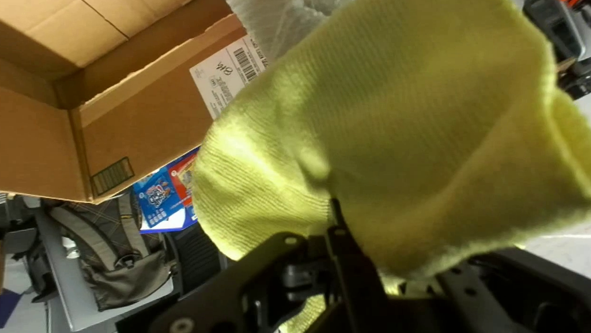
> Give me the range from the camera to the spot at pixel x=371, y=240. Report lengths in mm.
122 mm
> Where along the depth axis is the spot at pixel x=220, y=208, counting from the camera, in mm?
169 mm
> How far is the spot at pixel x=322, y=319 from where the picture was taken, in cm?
8.8 cm
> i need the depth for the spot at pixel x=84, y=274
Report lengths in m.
1.424 m
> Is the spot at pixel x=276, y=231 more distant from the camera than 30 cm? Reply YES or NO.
NO
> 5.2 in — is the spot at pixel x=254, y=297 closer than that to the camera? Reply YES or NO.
YES
